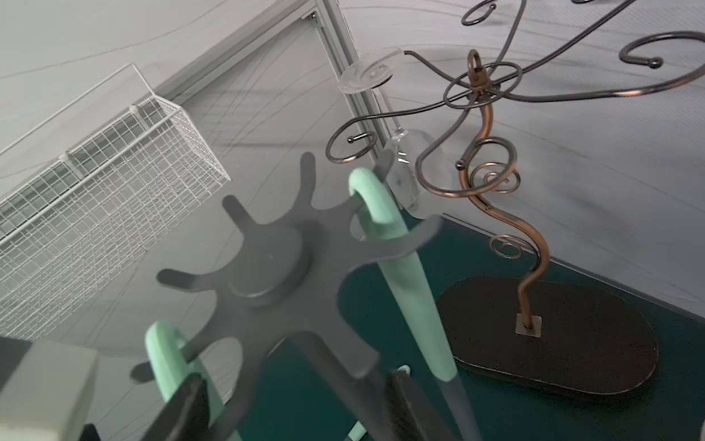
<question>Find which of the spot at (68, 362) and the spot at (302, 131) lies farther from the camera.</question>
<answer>the spot at (302, 131)</answer>
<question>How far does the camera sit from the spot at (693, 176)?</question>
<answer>approximately 39.2 cm</answer>
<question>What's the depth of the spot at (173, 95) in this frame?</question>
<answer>approximately 43.4 cm</answer>
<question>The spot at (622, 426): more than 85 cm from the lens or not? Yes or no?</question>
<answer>no</answer>
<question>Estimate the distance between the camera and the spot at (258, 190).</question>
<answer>approximately 56.9 cm</answer>
